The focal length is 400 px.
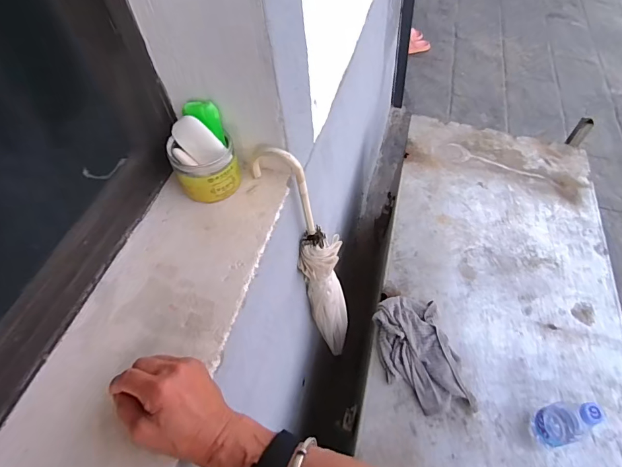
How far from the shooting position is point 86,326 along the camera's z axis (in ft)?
1.590

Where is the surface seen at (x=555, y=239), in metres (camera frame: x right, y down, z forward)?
(0.649, 0.016, 1.020)

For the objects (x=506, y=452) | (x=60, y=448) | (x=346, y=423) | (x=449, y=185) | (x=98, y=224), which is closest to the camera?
(x=60, y=448)

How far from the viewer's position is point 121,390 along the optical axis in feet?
1.313

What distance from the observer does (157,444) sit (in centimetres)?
38.2

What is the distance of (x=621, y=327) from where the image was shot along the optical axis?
89.3 cm

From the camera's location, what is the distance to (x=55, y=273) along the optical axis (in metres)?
0.461

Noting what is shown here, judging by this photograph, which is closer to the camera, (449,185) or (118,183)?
(118,183)

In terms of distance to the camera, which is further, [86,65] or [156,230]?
[156,230]

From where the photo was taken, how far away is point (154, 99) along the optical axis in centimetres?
55.5

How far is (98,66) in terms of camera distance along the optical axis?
45.9cm

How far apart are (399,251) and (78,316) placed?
0.692m

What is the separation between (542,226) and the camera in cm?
104.3

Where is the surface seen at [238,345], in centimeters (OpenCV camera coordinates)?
(-8.6, 13.5, 50.9)

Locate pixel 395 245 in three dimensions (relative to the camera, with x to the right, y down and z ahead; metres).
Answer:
(0.212, 0.029, 0.994)

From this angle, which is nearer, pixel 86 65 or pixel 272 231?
pixel 86 65

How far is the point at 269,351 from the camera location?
645 mm

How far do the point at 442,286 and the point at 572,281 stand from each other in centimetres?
33.7

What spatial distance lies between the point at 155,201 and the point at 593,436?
916 mm

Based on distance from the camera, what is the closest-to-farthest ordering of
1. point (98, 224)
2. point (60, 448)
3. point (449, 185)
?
1. point (60, 448)
2. point (98, 224)
3. point (449, 185)

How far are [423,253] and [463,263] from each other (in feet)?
0.334

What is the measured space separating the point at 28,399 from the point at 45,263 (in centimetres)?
13.8

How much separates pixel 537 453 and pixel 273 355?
0.547m
